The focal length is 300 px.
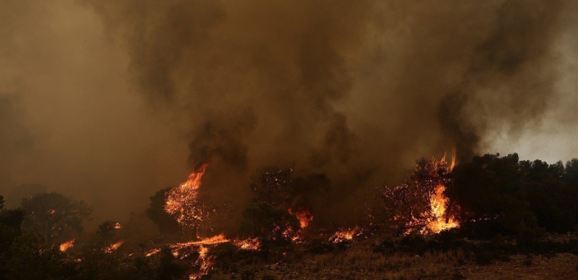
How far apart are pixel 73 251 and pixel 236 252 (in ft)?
133

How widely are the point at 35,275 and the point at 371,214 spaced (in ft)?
163

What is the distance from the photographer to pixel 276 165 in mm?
70875

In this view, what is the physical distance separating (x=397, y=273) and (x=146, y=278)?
25.0 m

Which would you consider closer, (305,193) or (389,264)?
(389,264)

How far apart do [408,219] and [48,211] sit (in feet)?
264

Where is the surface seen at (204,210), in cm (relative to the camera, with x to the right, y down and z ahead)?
(-1608, 1339, 5600)

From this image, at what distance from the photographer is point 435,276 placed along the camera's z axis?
2284 centimetres

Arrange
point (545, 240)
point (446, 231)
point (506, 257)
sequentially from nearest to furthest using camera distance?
point (506, 257), point (545, 240), point (446, 231)

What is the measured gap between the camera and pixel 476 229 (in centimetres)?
3488

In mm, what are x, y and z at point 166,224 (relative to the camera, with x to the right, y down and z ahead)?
(-25502, 17505, 61531)

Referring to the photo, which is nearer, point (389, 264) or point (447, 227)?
point (389, 264)

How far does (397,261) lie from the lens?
92.0 ft

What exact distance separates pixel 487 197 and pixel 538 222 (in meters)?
5.74

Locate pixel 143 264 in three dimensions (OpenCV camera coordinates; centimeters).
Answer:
(-1680, 1435, 3409)

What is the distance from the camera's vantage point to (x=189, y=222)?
2164 inches

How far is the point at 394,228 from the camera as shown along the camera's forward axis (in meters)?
43.4

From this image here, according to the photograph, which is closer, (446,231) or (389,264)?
(389,264)

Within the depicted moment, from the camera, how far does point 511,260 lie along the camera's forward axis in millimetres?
24703

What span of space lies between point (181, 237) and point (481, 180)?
173 feet

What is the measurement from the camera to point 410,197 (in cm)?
4678

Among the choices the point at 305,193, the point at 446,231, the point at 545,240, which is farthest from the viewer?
the point at 305,193

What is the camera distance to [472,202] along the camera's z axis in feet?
130
